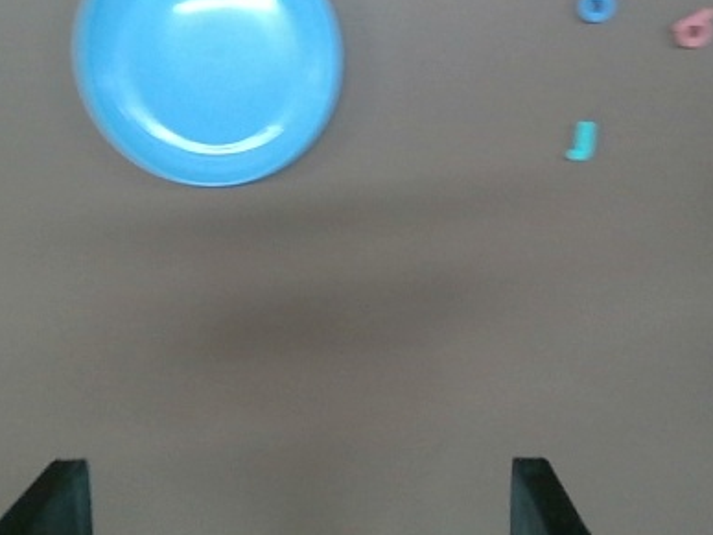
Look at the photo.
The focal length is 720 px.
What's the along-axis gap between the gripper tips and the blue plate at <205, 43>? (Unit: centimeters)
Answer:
40.7
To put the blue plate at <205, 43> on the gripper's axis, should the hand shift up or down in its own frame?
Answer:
up
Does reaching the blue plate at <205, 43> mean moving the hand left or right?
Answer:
left
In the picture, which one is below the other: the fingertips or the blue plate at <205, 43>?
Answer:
the fingertips
